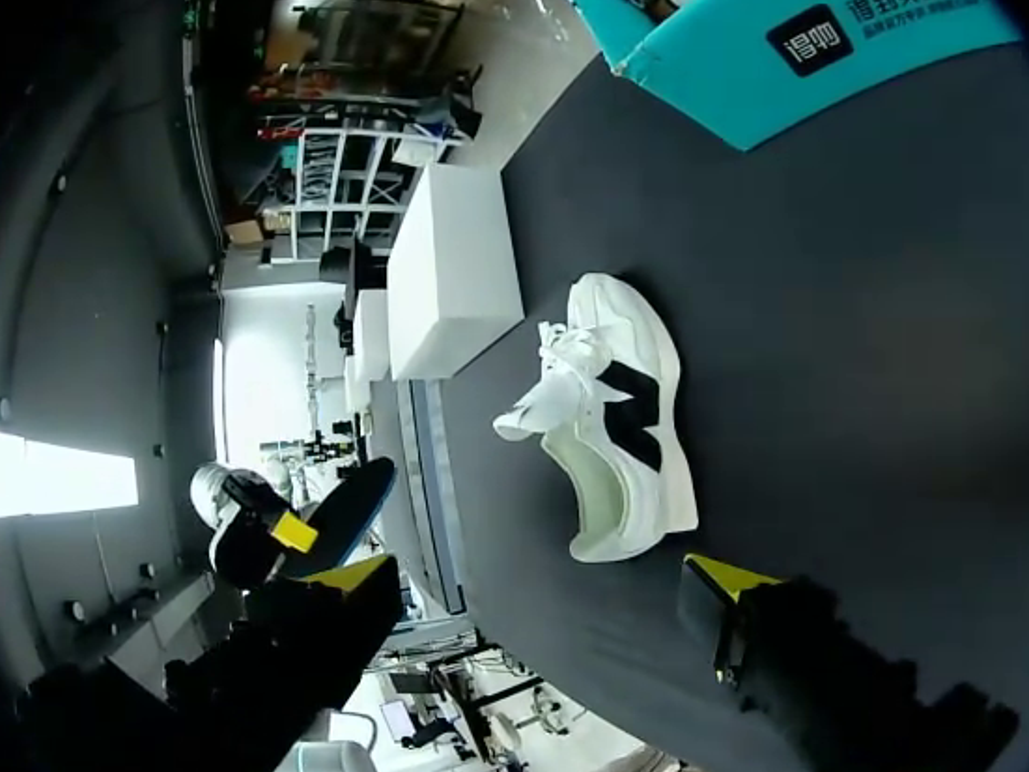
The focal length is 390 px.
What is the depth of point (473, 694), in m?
4.04
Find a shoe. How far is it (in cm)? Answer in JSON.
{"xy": [602, 399], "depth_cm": 34.0}
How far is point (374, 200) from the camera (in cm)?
357.7
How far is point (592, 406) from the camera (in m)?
0.34
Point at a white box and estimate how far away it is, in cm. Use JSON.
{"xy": [452, 271], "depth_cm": 53.8}
